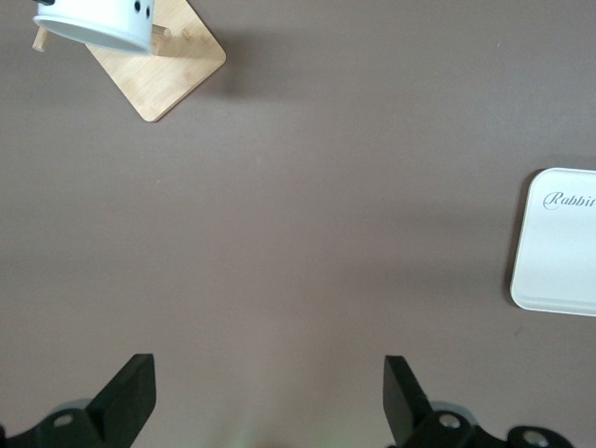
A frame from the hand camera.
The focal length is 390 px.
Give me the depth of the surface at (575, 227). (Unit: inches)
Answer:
~23.1 inches
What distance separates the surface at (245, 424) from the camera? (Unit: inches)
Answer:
~26.7 inches
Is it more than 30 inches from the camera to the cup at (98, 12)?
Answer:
no
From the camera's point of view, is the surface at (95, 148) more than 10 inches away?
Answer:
yes
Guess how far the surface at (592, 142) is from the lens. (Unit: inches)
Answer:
~22.4 inches
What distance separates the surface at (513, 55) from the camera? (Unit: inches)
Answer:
~21.9 inches
